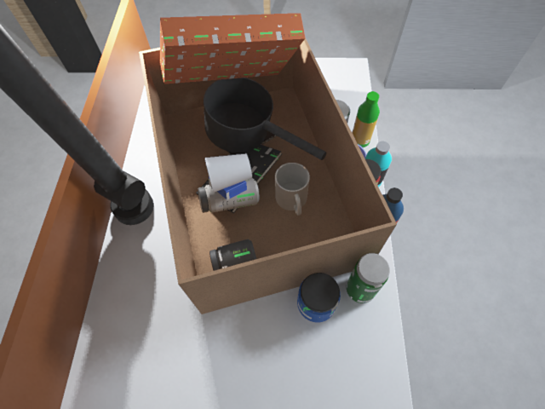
The distance between the lens and the jar located at <318, 297> is 75.9 centimeters.
The real-world distance between pixel <251, 218> and the mug located at <292, 181> is approximately 14.3 centimeters.
The mug located at <292, 181> lies at roughly 98.5 centimeters from the camera.
In camera coordinates, pixel <273, 187> has a depth of 99.2 centimeters.
In this image, the depth of the box located at <227, 46> is roughly 78.0 centimeters.
In this photo, of pixel <251, 218> and pixel <222, 175>, the more distant one is pixel <251, 218>.
